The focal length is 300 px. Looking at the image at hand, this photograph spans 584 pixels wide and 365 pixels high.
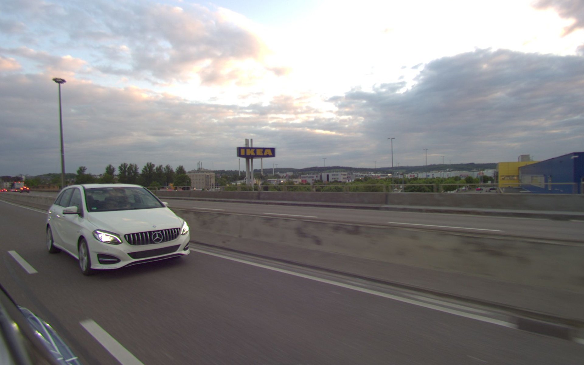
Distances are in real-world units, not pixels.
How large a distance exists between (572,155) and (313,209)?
40.9m

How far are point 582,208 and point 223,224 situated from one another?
12.0 metres

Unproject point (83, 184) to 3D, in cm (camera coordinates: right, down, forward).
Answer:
(-521, 7, 774)

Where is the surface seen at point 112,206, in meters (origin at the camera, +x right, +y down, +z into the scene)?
(-3.90, 0.55, 6.76)

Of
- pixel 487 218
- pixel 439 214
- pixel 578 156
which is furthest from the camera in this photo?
pixel 578 156

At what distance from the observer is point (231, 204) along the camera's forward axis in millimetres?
21265

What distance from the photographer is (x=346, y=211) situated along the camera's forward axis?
562 inches

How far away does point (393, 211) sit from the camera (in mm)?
13896

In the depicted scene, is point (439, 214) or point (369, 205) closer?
point (439, 214)

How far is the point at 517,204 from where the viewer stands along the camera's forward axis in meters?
11.5

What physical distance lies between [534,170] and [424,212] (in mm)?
77601

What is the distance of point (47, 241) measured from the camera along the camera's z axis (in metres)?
7.09

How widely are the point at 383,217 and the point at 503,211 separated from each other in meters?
4.41

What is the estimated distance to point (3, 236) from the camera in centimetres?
956

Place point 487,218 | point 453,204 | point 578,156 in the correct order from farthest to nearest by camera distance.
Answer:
1. point 578,156
2. point 453,204
3. point 487,218

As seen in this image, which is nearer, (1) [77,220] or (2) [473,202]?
(1) [77,220]

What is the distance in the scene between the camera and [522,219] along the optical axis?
393 inches

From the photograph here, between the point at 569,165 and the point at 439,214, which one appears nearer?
the point at 439,214

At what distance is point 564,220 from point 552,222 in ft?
3.30

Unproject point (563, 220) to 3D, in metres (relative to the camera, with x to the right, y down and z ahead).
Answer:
(8.64, 1.20, 9.51)

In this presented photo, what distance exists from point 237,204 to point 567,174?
45207 mm

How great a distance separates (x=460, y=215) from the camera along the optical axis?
11415 millimetres

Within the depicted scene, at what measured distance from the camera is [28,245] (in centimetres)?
797
